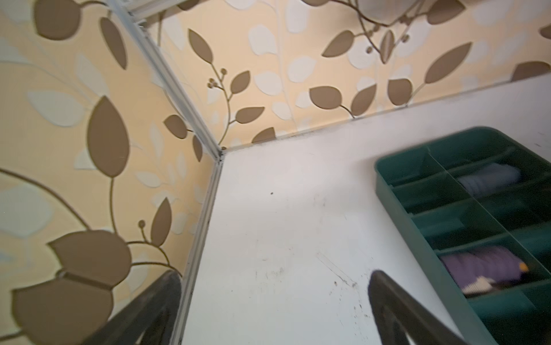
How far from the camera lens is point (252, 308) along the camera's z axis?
375 millimetres

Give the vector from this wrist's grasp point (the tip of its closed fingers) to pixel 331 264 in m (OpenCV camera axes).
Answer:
(0.112, 0.121, 0.289)

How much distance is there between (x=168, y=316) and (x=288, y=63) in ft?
1.876

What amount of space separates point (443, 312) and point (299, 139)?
494mm

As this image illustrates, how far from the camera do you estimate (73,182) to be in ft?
1.022

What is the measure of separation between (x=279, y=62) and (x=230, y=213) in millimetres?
414

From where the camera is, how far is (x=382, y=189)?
1.291 ft

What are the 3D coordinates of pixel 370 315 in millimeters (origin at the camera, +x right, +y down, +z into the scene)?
(159, 223, 320)

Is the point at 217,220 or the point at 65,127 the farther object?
the point at 217,220

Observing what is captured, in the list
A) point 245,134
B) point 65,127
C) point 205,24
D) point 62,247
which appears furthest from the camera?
point 245,134

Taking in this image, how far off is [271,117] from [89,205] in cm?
50.1

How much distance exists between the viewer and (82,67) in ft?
1.156

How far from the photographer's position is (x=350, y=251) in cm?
38.7

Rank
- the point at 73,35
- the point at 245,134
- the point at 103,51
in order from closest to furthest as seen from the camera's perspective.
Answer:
the point at 73,35 < the point at 103,51 < the point at 245,134

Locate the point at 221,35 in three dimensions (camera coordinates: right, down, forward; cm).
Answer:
(-13.7, -32.7, 49.0)

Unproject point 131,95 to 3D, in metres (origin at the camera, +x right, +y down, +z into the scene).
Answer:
(-0.334, -0.166, 0.445)

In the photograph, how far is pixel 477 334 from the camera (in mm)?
235

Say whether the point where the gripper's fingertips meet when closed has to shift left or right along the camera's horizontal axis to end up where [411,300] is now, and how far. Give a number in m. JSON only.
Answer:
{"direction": "right", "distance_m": 0.051}

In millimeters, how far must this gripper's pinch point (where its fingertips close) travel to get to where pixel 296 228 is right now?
367

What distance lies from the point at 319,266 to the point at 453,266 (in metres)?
0.207

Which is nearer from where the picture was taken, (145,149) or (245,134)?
(145,149)

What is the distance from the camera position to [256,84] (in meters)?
0.578

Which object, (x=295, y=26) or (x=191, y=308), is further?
(x=295, y=26)

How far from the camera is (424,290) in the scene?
0.321 meters

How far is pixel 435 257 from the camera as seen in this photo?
277mm

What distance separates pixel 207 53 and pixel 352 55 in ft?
1.296

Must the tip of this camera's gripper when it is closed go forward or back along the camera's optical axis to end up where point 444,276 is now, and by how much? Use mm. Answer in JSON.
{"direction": "forward", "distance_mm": 171}
